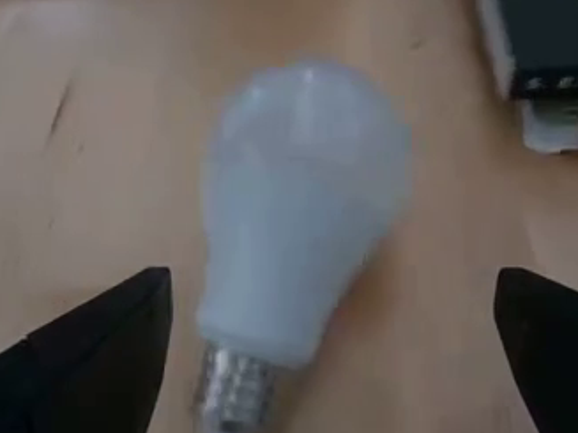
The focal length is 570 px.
The camera is separated from pixel (x=548, y=159) by 18.9 centimeters.
The camera is separated from pixel (x=315, y=265) by 14.0 centimeters.
The camera is separated from pixel (x=518, y=396) by 15.1 centimeters.
The camera is separated from pixel (x=57, y=417) by 6.3 centimeters.
